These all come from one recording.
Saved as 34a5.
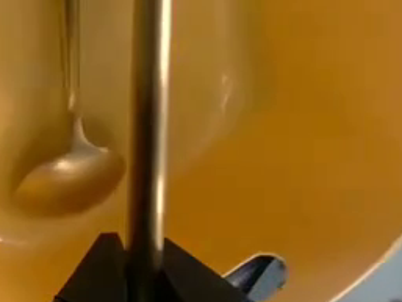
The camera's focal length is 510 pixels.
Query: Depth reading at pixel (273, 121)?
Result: about 191 millimeters
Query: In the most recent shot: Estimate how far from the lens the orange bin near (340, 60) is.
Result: about 165 millimeters
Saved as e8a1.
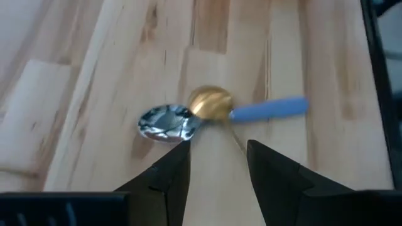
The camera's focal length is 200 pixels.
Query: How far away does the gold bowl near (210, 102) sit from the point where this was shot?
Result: about 176 millimeters
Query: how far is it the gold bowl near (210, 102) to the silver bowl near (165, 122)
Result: about 43 millimeters
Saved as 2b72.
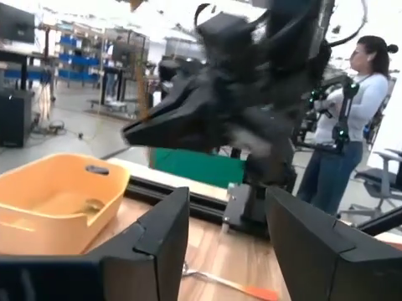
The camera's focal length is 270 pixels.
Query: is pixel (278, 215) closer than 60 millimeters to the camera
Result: no
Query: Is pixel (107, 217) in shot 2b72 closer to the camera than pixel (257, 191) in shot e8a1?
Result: no
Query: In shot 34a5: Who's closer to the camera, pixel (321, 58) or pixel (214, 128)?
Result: pixel (321, 58)
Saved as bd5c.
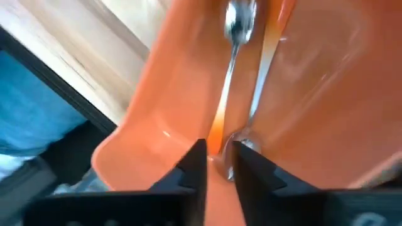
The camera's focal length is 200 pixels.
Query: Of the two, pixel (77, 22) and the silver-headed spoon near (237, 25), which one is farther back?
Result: pixel (77, 22)
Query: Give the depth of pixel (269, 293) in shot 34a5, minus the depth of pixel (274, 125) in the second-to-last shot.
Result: -50 millimeters
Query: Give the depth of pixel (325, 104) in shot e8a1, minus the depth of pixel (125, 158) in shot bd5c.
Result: 51 millimeters
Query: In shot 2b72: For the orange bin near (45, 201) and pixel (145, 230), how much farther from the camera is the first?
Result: about 387 millimeters
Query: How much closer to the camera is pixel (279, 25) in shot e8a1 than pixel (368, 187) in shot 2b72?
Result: 2270 millimeters
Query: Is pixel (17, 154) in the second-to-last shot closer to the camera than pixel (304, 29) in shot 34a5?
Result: no
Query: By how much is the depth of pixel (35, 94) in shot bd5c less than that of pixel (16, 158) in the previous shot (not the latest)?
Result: 2485 millimeters
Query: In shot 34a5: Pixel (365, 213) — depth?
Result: about 173 millimeters
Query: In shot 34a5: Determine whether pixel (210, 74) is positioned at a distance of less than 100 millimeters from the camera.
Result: no
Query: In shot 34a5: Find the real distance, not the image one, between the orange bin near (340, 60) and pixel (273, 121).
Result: about 35 millimeters
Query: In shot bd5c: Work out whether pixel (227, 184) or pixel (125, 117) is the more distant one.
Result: pixel (227, 184)
